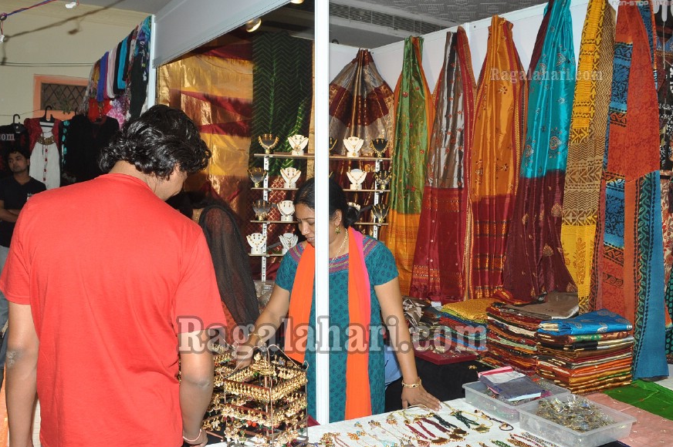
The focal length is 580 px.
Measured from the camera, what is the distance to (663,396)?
7.69 feet

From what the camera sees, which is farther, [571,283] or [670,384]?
[571,283]

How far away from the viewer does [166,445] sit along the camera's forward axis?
135 centimetres

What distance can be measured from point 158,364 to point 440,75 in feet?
10.5

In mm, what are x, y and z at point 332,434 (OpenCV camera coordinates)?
(-13, 658, 1788)

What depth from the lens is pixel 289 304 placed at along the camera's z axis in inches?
94.2

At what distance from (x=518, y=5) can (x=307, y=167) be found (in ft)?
12.2

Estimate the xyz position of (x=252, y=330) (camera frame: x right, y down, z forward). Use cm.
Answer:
(-37, 47, 252)

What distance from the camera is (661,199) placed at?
302 centimetres

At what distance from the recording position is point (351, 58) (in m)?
4.55

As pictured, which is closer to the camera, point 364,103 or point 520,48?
point 520,48

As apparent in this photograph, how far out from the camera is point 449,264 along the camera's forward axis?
392 cm

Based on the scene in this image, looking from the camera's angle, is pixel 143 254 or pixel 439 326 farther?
pixel 439 326

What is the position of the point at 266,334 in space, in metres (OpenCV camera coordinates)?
(-0.28, 0.45, 2.34)

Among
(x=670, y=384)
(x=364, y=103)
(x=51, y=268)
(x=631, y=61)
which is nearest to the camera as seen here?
(x=51, y=268)

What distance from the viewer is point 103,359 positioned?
1270 mm

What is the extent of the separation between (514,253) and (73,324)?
2.79m

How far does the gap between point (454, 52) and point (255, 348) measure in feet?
9.55

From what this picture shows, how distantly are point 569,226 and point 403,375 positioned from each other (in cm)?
147

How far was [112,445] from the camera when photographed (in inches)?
51.0

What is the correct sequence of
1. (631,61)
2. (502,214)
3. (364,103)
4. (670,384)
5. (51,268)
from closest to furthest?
(51,268)
(670,384)
(631,61)
(502,214)
(364,103)

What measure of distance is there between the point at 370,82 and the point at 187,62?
141 centimetres

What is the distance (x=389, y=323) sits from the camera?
7.50 feet
